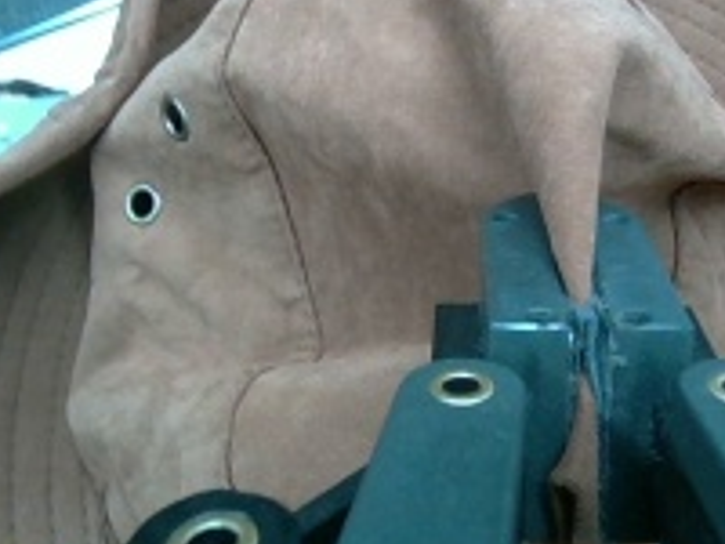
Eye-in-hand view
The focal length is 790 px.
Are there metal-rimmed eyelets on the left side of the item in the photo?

Yes, there are two metal-rimmed eyelets on the left side.

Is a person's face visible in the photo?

No, it is not.

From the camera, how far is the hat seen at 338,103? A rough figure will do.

15 centimetres

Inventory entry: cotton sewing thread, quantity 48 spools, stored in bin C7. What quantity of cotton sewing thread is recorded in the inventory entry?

48 spools

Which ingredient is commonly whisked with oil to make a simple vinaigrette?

Vinegar

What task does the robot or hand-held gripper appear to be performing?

The gripper appears to be grasping a piece of brown fabric.

